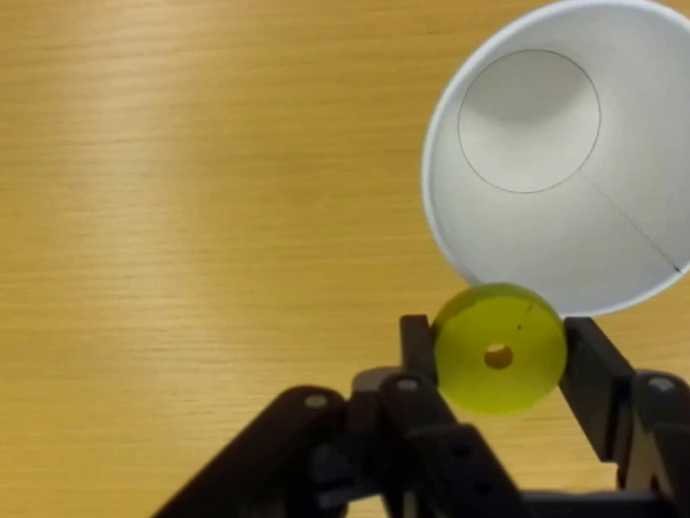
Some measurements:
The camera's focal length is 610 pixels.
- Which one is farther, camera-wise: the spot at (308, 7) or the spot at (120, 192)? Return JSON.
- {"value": "spot at (120, 192)"}
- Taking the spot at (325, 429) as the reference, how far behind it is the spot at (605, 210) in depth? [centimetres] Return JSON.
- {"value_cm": 12}
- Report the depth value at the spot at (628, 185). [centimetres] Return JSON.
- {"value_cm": 23}
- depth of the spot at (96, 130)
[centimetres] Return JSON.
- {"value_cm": 30}
